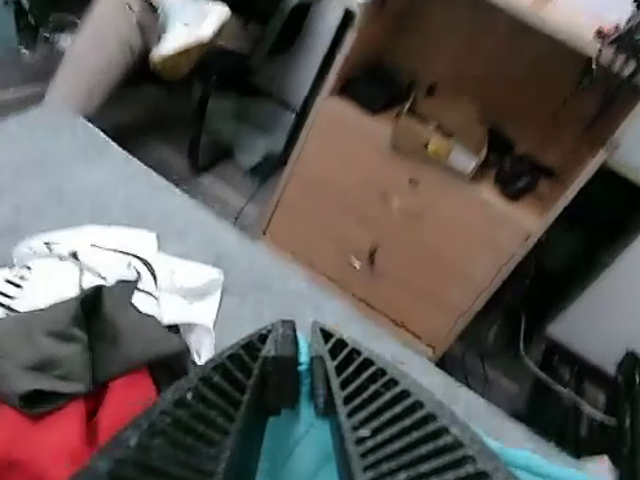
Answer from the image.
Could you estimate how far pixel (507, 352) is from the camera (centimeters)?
153.8 centimeters.
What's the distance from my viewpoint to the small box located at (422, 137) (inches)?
41.0 inches.
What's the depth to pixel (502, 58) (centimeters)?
114.2 centimeters.
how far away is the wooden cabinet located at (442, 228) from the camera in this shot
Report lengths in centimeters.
111.8 centimeters.
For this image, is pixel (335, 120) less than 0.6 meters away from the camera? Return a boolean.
False
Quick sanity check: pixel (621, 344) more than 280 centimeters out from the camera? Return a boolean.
False
